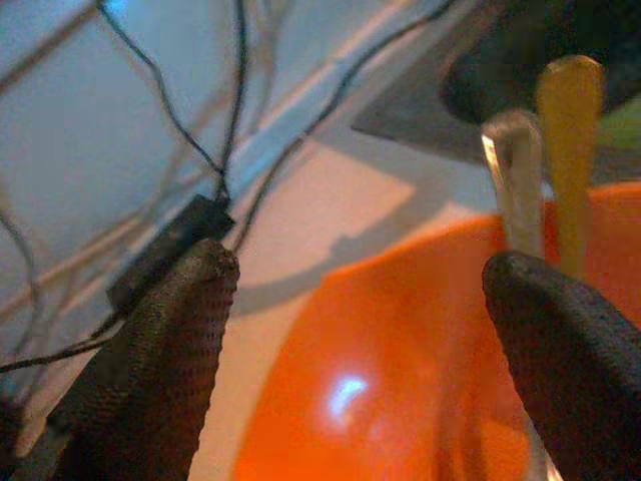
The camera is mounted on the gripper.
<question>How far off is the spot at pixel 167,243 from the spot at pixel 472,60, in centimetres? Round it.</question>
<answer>~34 centimetres</answer>
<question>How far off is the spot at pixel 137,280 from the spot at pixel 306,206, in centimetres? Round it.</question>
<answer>~18 centimetres</answer>
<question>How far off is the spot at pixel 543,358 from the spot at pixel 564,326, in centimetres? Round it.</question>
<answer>~1 centimetre</answer>
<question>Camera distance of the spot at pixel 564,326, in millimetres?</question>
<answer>~70 millimetres</answer>
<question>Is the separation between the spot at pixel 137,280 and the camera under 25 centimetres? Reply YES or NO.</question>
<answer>NO</answer>
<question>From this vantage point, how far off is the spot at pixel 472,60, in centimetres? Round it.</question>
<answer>~38 centimetres</answer>
